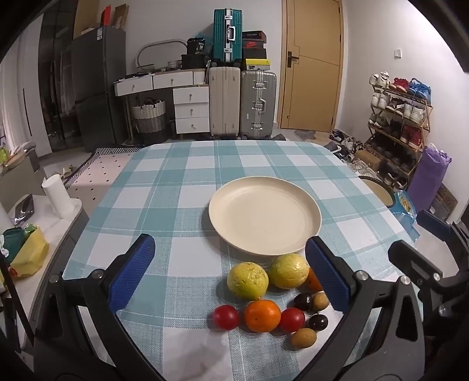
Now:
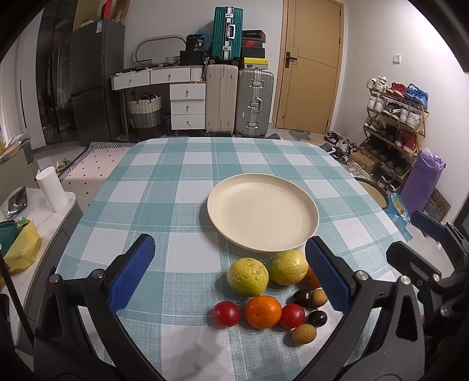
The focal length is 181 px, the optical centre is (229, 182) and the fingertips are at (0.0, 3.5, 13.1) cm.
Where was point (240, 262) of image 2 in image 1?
[239, 267]
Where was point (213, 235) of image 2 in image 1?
[214, 240]
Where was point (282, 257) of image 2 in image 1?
[282, 261]
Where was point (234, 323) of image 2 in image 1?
[234, 326]
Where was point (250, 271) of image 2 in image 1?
[249, 276]
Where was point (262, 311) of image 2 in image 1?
[261, 315]
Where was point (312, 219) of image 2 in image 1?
[314, 221]
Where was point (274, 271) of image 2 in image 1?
[274, 275]
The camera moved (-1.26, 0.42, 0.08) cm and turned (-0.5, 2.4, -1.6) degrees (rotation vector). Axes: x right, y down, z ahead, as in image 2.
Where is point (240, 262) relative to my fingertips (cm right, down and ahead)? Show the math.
Same point in image 1: (239, 267)
Lens distortion: small
With the camera's turn undone = (239, 267) rotated by (0.5, -2.4, 1.6) degrees = (229, 265)
Shift in x = 229 - 240 = -11 px
Pixels from centre = 229 - 229 = 0 px
Depth = (focal length × move right - pixels from centre × move ahead) / shift = (181 × (-1.26) - 0 × 0.08) / (-11) = (-228.06 - 0) / (-11) = -228.06 / (-11) = 20.7 cm
Right of the camera ≈ 1.3 cm
Down from the camera ≈ 9.9 cm
Offset = (right, down, depth) - fingertips = (1.3, 9.9, 20.7) - (0.0, 3.5, 13.1) = (1.3, 6.4, 7.6) cm
Would closing now pinch that exact spot? no
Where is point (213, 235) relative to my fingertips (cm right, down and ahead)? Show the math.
Same point in image 1: (214, 240)
Lens distortion: small
With the camera's turn undone = (214, 240) rotated by (0.5, -2.4, 1.6) degrees = (205, 238)
Shift in x = 205 - 213 = -8 px, too small to triangulate
Depth by eye ≈ 29.9 cm
Right of the camera ≈ -2.8 cm
Down from the camera ≈ 9.1 cm
Offset = (right, down, depth) - fingertips = (-2.8, 9.1, 29.9) - (0.0, 3.5, 13.1) = (-2.8, 5.6, 16.8) cm
Would closing now pinch that exact spot? no
